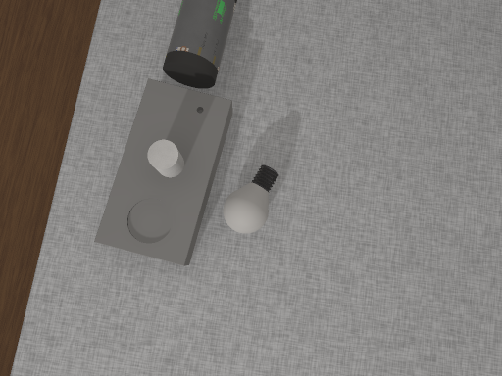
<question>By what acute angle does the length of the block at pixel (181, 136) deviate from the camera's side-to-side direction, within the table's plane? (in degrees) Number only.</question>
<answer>75</answer>
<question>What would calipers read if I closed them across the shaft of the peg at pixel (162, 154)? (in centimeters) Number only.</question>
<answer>3</answer>
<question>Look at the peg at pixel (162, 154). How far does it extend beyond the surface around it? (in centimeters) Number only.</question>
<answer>4</answer>
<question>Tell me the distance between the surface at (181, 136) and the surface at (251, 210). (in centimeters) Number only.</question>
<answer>12</answer>
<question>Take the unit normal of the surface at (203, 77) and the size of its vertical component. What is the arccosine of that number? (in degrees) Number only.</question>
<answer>90</answer>
